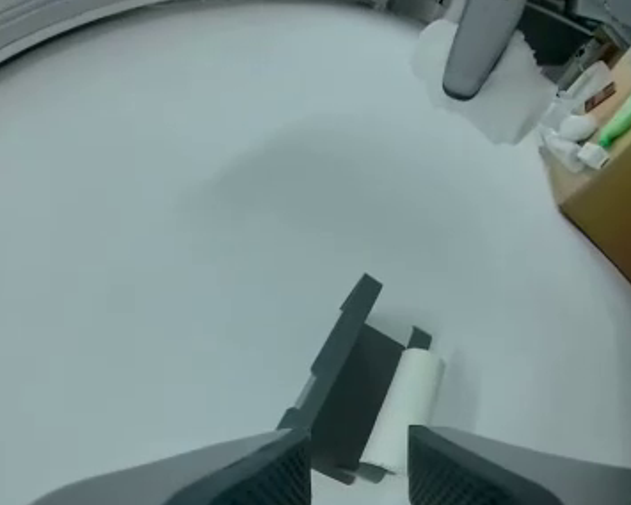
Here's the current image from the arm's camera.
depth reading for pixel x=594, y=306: 17.3 inches
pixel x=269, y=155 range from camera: 17.1 inches
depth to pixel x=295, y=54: 29.2 inches
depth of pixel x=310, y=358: 10.3 inches
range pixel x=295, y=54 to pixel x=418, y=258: 29.1 inches
